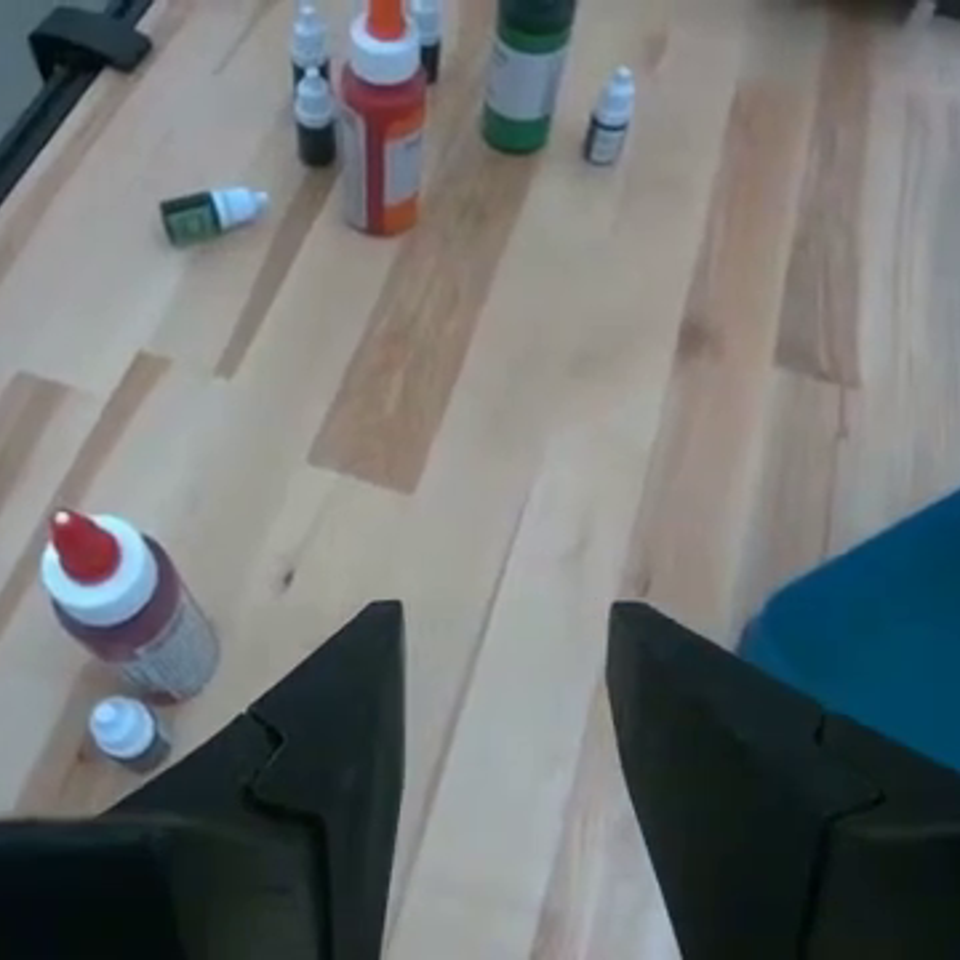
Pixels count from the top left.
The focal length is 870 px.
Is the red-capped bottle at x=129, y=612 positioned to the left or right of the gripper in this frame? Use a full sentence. To line up with the red-capped bottle at x=129, y=612, the gripper must shift left.
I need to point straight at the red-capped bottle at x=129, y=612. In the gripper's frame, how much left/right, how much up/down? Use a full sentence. The in-plane displacement from the gripper axis to the red-capped bottle at x=129, y=612 amounts to 90 mm left and 59 mm down.
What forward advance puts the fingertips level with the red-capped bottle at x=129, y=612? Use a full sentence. In the gripper's forward direction, the gap from the tips to the red-capped bottle at x=129, y=612 measures 111 mm.
